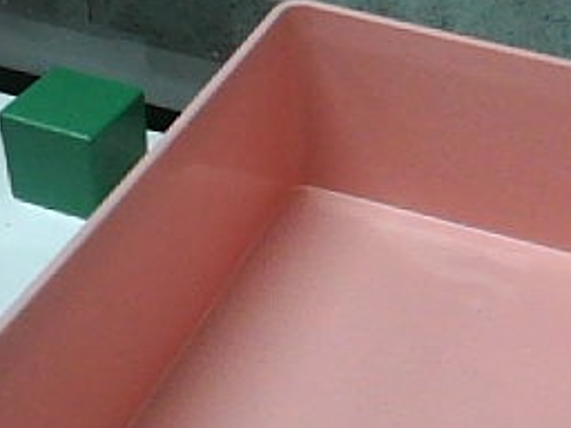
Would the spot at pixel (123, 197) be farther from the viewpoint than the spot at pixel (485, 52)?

no

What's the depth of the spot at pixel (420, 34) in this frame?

The depth is 49.1 centimetres.

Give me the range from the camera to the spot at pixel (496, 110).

49.8 centimetres.

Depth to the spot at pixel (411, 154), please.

Its depth is about 53.0 centimetres.

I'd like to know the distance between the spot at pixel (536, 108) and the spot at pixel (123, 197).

Estimated: 19.9 centimetres.

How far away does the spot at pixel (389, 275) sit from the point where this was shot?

It's 51.1 centimetres away.

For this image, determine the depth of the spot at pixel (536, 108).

It's about 49.0 centimetres away.

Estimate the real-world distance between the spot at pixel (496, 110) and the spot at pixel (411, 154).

approx 5.1 centimetres

